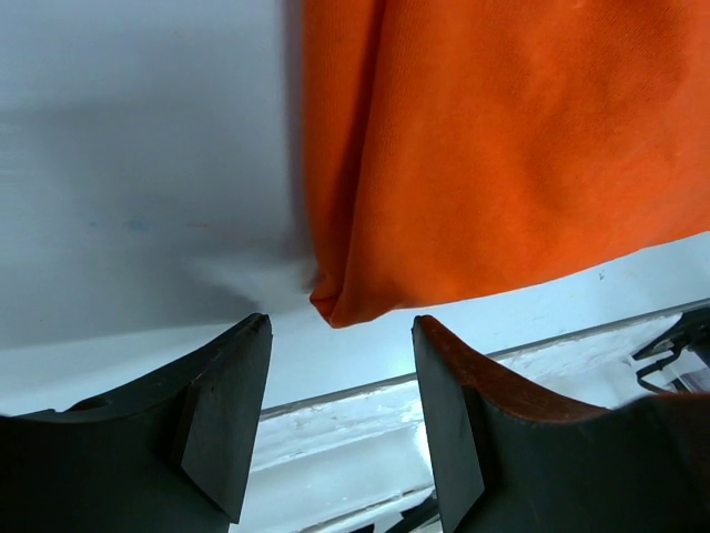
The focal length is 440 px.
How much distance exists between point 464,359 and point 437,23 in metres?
0.071

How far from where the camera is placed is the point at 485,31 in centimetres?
9.1

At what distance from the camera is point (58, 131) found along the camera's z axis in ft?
0.270

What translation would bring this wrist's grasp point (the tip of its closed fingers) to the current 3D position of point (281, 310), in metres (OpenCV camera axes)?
(-0.022, -0.003, 0.007)

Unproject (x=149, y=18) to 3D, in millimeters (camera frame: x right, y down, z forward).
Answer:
(-36, -44, 74)

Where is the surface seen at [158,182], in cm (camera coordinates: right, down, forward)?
(-4.6, -2.1, 9.9)

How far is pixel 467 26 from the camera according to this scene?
88 millimetres

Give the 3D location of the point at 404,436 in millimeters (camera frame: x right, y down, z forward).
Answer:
(41, 146, 384)

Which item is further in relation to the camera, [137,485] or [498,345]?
[498,345]

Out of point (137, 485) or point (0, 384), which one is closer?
point (137, 485)

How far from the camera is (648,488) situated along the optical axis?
3.5 cm

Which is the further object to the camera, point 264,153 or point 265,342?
point 265,342

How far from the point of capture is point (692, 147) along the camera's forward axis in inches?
5.16

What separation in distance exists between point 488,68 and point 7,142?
99 mm

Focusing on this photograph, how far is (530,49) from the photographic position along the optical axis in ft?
0.321

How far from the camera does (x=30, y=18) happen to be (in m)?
0.068

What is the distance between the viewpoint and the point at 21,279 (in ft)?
0.345

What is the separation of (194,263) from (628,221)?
0.144 m

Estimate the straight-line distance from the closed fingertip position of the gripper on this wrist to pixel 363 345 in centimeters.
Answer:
5.8

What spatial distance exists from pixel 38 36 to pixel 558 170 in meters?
0.124

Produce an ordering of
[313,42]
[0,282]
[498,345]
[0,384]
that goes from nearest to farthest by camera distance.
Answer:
[313,42] → [0,282] → [0,384] → [498,345]

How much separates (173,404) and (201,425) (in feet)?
0.043

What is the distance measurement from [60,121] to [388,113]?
65mm

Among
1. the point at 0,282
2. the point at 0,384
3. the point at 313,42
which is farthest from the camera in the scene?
the point at 0,384

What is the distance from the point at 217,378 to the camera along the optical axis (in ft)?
0.310

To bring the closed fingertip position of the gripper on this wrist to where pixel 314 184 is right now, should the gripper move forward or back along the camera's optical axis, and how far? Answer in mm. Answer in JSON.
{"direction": "back", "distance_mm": 39}

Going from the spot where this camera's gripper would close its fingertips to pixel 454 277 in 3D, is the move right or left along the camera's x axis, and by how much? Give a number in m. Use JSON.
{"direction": "right", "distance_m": 0.039}
